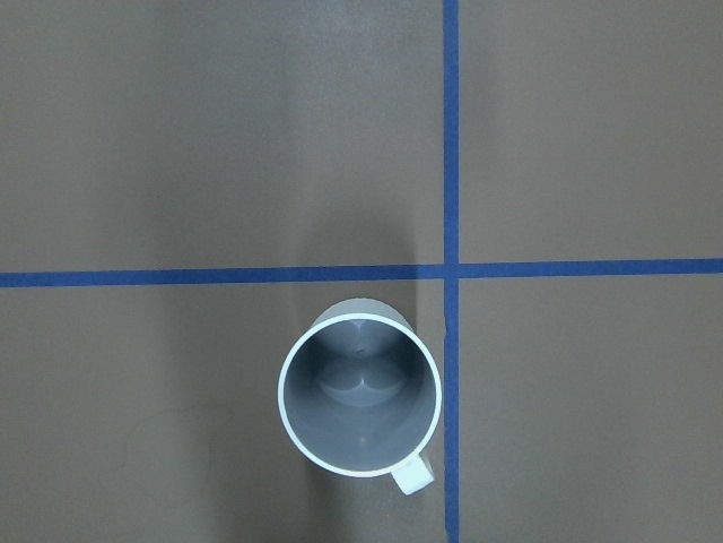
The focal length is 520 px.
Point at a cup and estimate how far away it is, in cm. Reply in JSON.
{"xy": [359, 387], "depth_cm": 35.7}
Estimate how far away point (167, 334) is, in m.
0.36
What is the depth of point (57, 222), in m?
0.35
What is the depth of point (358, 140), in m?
0.35
